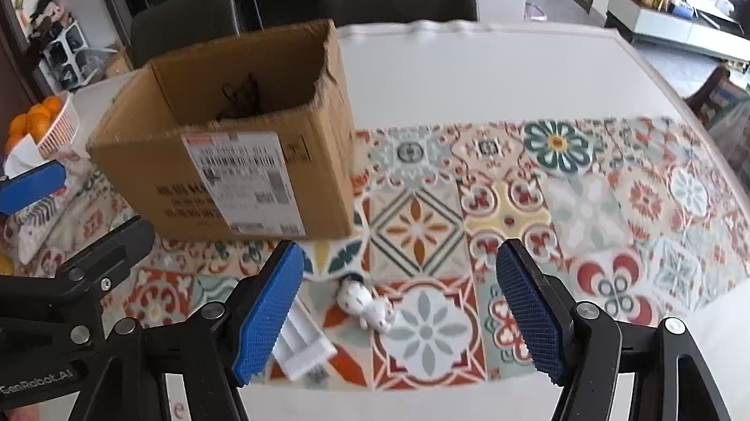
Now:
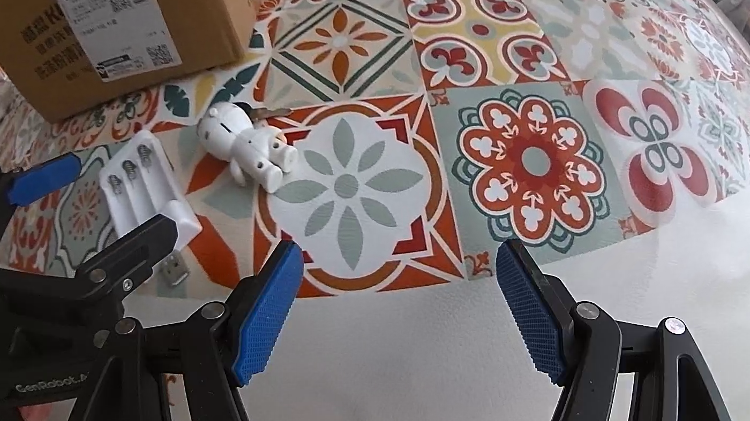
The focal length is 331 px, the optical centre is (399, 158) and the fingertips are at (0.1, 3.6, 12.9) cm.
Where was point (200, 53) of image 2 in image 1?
[319, 230]
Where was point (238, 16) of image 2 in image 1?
[349, 210]
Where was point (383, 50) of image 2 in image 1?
[446, 239]
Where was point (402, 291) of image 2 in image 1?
[454, 387]
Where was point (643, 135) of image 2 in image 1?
[606, 292]
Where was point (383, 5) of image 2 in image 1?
[444, 196]
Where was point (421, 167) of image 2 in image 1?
[467, 322]
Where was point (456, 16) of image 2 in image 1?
[494, 209]
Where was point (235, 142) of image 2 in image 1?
[365, 309]
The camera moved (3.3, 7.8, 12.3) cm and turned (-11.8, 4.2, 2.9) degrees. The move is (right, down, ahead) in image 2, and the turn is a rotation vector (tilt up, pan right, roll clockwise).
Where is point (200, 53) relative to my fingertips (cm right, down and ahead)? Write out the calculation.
In image 1: (319, 230)
Lens distortion: too large to triangulate
Depth ≈ 17.4 cm
Right of the camera ≈ -12.6 cm
Down from the camera ≈ -6.6 cm
From the fingertips = (right, down, depth) − fingertips = (-12.6, -6.6, 17.4) − (0.1, 3.6, 12.9) = (-12.7, -10.2, 4.5) cm
Between the fingers? no
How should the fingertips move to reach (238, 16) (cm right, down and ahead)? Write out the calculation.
In image 1: (349, 210)
Lens distortion: too large to triangulate
Depth ≈ 17.4 cm
Right of the camera ≈ -10.0 cm
Down from the camera ≈ -8.8 cm
From the fingertips = (right, down, depth) − fingertips = (-10.0, -8.8, 17.4) − (0.1, 3.6, 12.9) = (-10.1, -12.4, 4.5) cm
Between the fingers? no
